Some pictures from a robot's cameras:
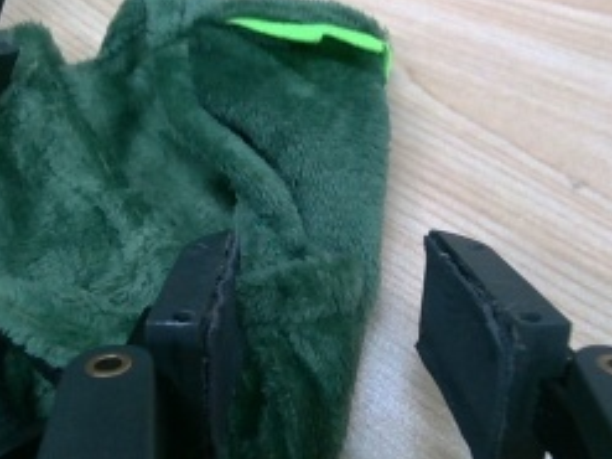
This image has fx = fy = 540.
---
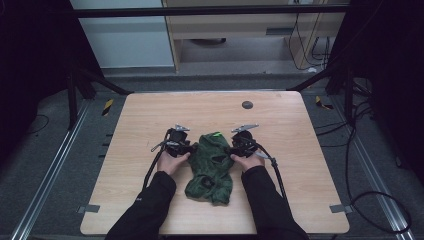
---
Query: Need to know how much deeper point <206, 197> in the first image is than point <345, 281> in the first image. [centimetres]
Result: 3.1 centimeters
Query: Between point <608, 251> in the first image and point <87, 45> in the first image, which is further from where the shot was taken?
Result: point <87, 45> in the first image
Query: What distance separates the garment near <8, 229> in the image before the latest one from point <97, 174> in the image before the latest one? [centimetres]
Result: 2.3 centimeters
